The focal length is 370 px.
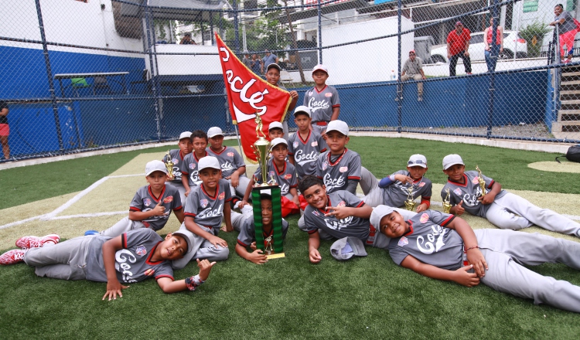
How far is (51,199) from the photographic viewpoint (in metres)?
5.60

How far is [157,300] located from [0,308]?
3.61 ft

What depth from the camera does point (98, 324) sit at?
2.42 meters

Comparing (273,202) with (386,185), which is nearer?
(273,202)

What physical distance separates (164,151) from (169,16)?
4.95m

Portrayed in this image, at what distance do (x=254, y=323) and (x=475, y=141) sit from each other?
24.4 ft

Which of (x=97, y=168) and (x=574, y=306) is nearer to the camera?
(x=574, y=306)

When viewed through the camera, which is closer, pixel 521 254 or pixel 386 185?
pixel 521 254

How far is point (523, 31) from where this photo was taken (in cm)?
1188

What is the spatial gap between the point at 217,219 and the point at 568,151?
5.93 m

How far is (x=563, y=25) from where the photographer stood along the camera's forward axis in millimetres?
9078

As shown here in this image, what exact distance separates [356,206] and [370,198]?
110 cm

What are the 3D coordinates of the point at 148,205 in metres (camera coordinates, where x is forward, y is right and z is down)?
(3.64, -1.37, 0.35)

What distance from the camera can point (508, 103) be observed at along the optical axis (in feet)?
32.3

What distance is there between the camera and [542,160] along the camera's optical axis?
6.41m

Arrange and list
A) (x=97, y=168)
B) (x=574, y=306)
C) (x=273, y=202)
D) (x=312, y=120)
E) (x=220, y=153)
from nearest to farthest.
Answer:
(x=574, y=306) < (x=273, y=202) < (x=220, y=153) < (x=312, y=120) < (x=97, y=168)

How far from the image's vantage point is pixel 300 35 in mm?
21000

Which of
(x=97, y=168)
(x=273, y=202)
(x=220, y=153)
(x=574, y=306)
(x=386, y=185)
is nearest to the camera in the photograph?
(x=574, y=306)

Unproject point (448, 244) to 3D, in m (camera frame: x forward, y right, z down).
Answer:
(2.80, 1.19, 0.56)

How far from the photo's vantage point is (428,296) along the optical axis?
2.55 m

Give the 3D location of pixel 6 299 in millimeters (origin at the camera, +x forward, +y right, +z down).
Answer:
(2773, -2098, 959)

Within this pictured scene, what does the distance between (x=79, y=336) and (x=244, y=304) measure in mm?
1028

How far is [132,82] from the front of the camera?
11.5 meters
